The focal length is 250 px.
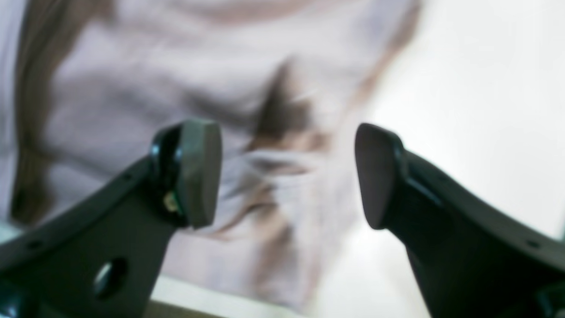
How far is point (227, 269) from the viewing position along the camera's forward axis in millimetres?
181

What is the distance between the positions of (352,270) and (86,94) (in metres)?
0.218

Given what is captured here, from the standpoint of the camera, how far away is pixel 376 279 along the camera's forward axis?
0.192 m

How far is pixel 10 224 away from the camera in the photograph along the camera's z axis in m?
0.162

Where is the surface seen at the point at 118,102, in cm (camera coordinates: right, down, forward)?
(-10.4, -3.6, 16.2)

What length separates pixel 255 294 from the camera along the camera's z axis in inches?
7.30

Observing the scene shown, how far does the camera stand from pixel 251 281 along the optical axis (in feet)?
0.603

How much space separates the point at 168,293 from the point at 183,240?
4.0cm

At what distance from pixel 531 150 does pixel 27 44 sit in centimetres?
35.7

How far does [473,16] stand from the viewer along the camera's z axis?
0.177 m

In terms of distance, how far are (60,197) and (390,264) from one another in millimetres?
234

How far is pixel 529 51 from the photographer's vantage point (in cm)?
18.3

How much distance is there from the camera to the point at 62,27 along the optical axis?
0.516 feet

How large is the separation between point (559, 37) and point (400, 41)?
0.422ft

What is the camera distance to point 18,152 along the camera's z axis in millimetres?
159

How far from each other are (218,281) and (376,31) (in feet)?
0.680

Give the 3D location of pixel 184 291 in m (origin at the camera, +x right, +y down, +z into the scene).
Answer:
(-0.069, 0.094, 0.180)

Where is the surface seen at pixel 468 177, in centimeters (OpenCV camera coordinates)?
(14.3, 1.4, 19.1)
